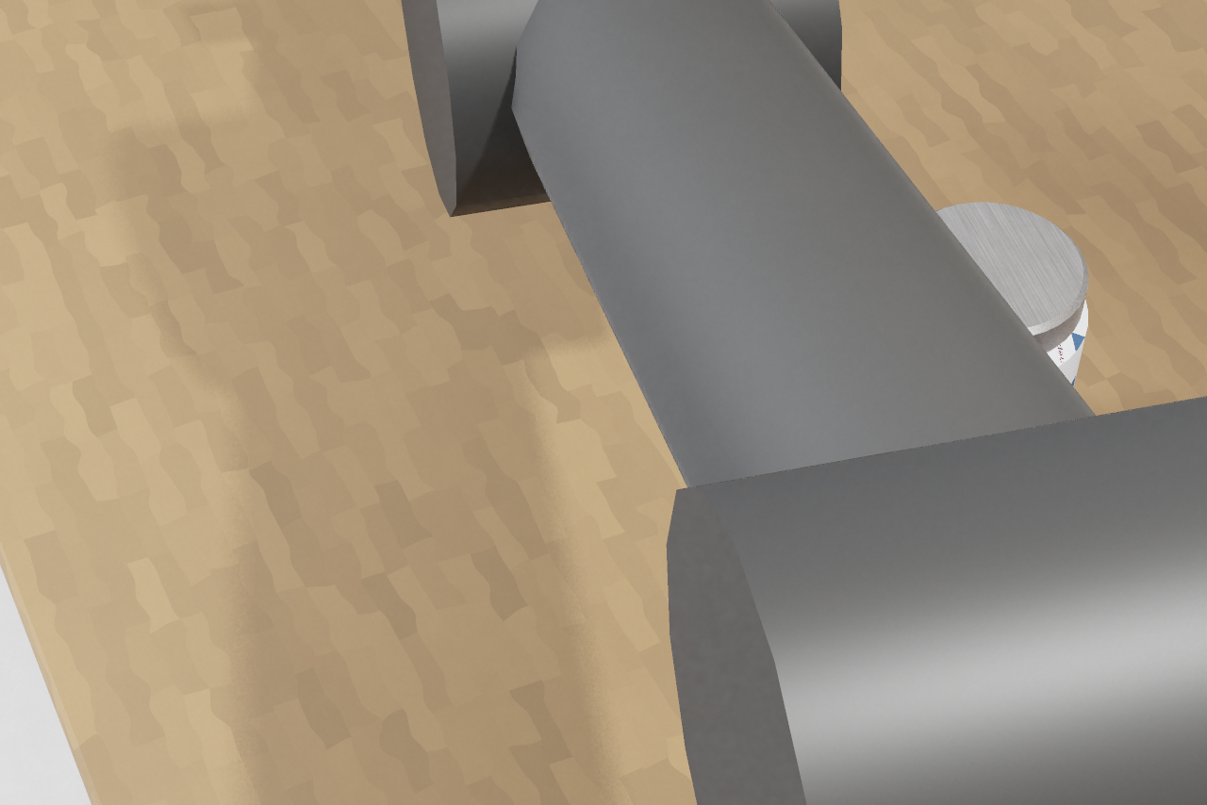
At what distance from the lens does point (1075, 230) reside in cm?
92.3

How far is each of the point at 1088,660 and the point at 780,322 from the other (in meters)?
0.119

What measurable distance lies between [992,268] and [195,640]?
29.8 cm

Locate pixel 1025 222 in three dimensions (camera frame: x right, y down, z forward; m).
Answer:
(0.141, -0.060, 0.768)

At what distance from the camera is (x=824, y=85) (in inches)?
21.04

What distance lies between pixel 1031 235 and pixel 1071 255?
0.016 m

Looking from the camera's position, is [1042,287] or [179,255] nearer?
[1042,287]

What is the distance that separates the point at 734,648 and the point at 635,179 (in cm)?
17.1

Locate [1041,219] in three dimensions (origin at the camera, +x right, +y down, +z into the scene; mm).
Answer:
(147, -62, 769)

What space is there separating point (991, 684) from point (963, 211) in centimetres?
44.8

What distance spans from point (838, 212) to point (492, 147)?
0.168m

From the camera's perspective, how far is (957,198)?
0.935 m

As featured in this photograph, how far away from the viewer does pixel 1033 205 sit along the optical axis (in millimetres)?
933

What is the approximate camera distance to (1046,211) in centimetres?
93.0

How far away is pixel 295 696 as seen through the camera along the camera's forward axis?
77.1 cm

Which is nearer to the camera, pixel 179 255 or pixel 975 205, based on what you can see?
pixel 975 205

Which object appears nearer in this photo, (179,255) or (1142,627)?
(1142,627)

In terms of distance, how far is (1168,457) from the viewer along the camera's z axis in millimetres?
366

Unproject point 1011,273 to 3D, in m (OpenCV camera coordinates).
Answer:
(0.134, -0.042, 0.751)

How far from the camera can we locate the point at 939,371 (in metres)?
0.414

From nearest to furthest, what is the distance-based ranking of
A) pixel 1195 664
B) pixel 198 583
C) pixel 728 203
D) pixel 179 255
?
pixel 1195 664 < pixel 728 203 < pixel 198 583 < pixel 179 255

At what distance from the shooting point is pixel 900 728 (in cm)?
33.8

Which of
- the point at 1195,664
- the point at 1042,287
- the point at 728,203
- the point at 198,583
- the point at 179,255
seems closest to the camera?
the point at 1195,664
